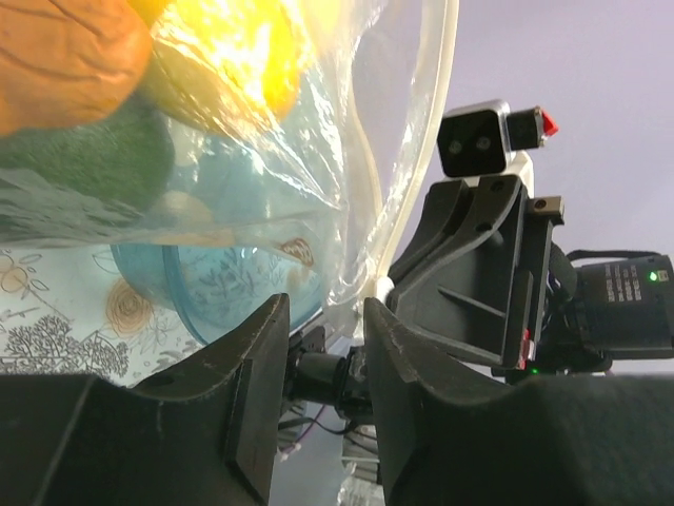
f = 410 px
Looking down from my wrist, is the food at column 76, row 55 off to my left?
yes
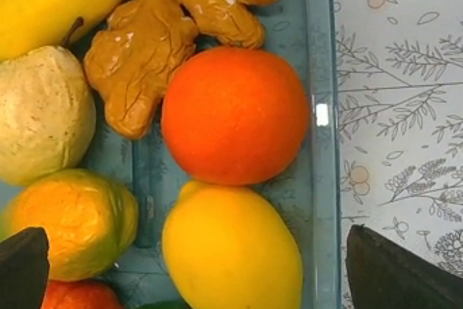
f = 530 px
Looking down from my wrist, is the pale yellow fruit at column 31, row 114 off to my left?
yes
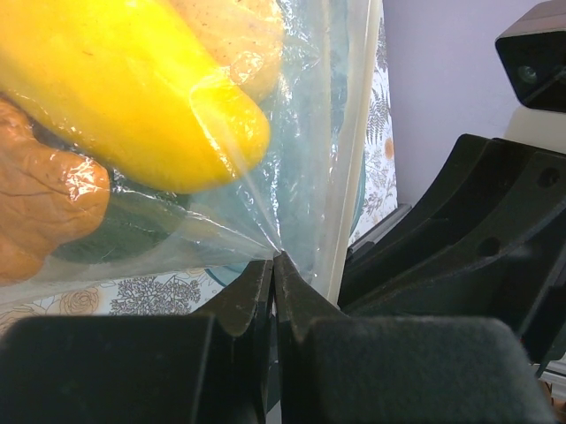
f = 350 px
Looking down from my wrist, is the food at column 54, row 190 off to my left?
yes
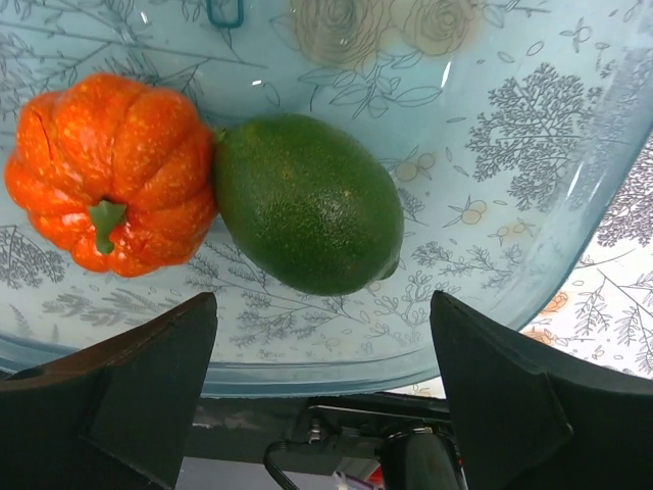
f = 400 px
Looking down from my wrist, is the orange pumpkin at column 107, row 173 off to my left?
yes
